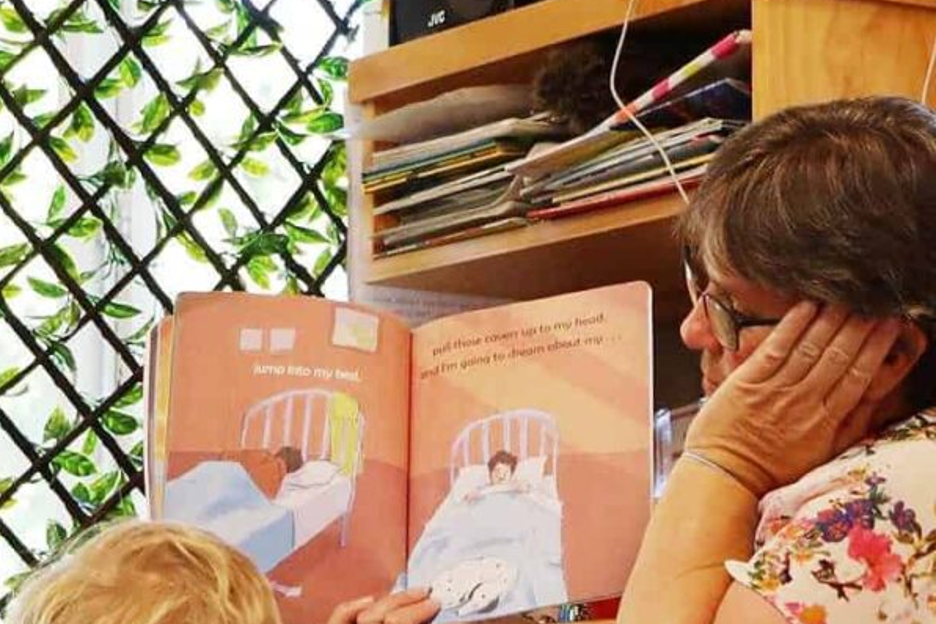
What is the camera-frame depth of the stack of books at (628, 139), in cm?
254.5
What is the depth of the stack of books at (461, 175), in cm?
271.8
